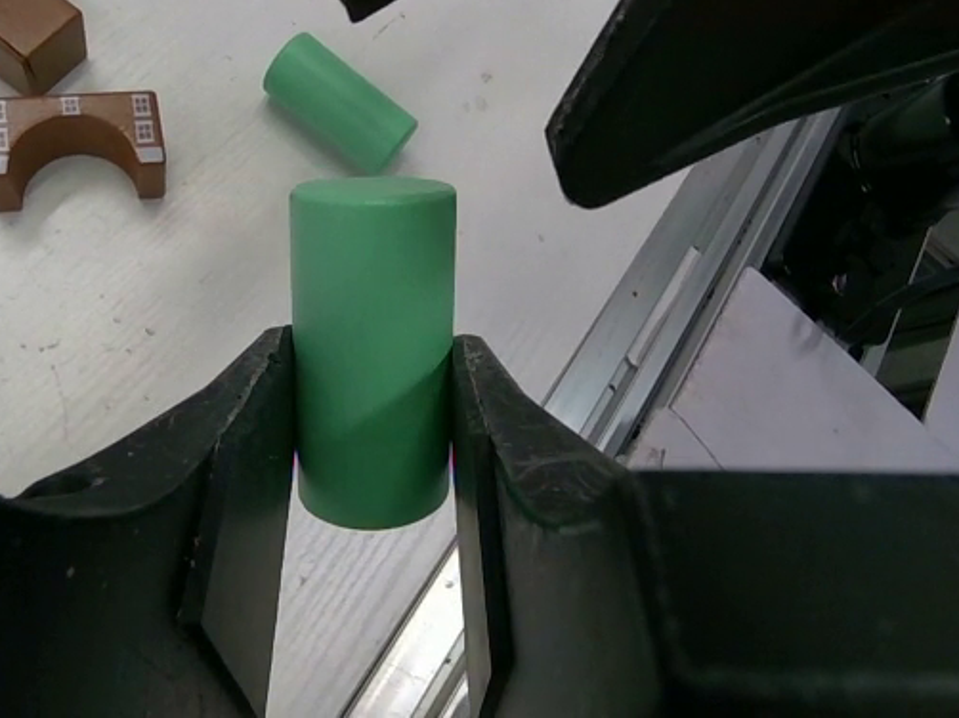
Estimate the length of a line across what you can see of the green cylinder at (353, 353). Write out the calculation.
Actual span ≈ 2.7 cm
Edge pixels: (295, 353), (449, 353)
Apparent span = 449 - 295 = 154 px
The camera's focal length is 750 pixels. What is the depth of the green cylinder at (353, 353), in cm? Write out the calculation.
Depth = focal length * actual span / apparent span = 750 * 2.7 / 154 = 13.1 cm
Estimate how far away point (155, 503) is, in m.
0.067
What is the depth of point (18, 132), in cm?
24.7
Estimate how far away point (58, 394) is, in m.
0.253
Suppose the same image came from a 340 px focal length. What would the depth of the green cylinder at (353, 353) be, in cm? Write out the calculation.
Depth = focal length * actual span / apparent span = 340 * 2.7 / 154 = 6.0 cm
